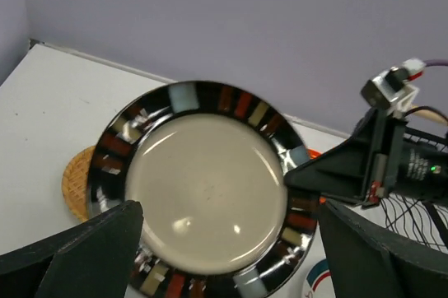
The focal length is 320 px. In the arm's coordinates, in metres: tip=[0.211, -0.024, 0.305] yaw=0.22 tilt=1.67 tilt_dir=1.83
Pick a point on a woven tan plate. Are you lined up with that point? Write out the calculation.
Woven tan plate: pixel (77, 183)
Where the gripper would land if it went straight down: below the image
Gap right in the image ~ -0.128 m
Gap up in the image ~ 0.209 m
Image right, in the arm's axes = (cos(yaw), sin(yaw)) = (cos(0.22), sin(0.22)) = (0.976, 0.218)
Image up, in the arm's axes = (-sin(yaw), cos(yaw)) = (-0.218, 0.976)
Move = gap right * image right + gap up * image up = -0.128 * (0.976, 0.218) + 0.209 * (-0.218, 0.976) = (-0.170, 0.176) m
Target = tip + move = (0.211, -0.024) + (-0.170, 0.176) = (0.041, 0.152) m
Length of the move = sqrt((-0.170)**2 + 0.176**2) = 0.245 m
Lined up (within 0.02 m)? 0.245 >= 0.02, so no
